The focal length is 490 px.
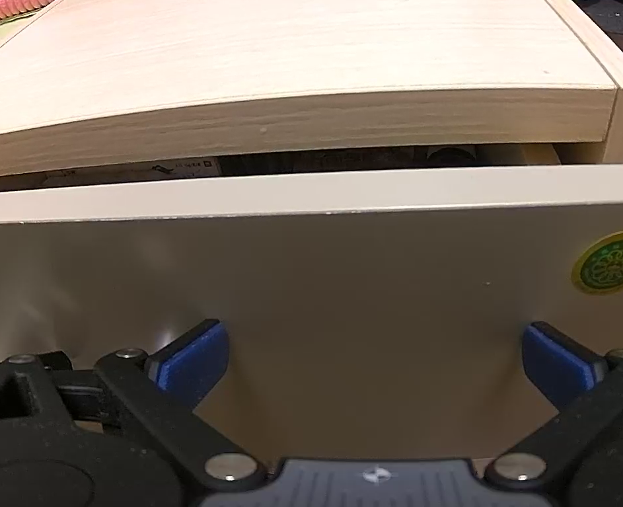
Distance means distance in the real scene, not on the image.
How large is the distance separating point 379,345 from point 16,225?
4.16 inches

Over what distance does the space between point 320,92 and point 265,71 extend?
0.105 ft

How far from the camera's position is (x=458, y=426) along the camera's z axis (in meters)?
0.159

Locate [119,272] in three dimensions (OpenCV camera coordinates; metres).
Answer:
(-0.051, 0.006, 0.125)

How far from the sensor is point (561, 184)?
10.2 centimetres

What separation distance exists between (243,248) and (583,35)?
0.560ft

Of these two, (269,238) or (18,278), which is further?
(18,278)

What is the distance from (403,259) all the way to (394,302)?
0.014 meters

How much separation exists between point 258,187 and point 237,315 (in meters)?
0.036

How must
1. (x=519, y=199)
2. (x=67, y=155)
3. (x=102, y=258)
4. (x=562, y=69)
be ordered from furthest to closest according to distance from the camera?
(x=67, y=155) → (x=562, y=69) → (x=102, y=258) → (x=519, y=199)

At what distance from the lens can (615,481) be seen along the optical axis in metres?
0.048

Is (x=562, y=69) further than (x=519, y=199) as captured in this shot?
Yes

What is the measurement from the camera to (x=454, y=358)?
134mm

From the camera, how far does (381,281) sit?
0.117 m

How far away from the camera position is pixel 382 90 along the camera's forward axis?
0.158m

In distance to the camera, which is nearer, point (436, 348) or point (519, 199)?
point (519, 199)

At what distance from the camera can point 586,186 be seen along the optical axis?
10.0cm

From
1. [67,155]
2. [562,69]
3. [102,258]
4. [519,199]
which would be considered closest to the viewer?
[519,199]

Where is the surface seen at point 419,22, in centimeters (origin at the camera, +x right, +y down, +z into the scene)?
(4.6, -10.1, 19.6)

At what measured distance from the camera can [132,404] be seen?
76 mm

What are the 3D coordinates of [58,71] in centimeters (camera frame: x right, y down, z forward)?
(-13.9, -9.2, 22.6)

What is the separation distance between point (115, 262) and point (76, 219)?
0.015 m

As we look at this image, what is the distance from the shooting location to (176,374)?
10.2 centimetres
